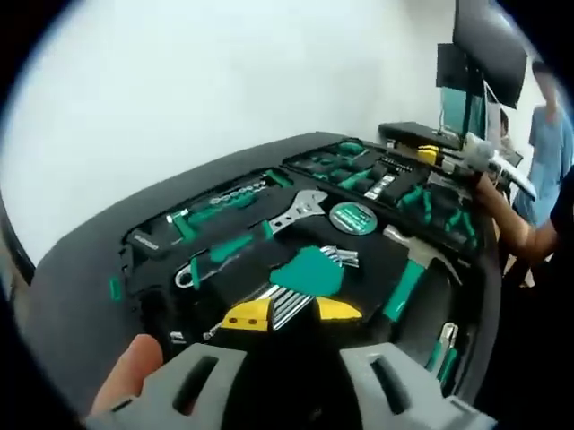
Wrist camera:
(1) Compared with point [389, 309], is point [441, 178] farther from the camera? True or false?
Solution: True
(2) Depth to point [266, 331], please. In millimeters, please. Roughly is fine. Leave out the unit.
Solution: 69
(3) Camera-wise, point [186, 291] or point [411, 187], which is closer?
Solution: point [186, 291]
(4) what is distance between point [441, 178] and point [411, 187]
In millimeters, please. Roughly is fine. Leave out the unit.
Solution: 136
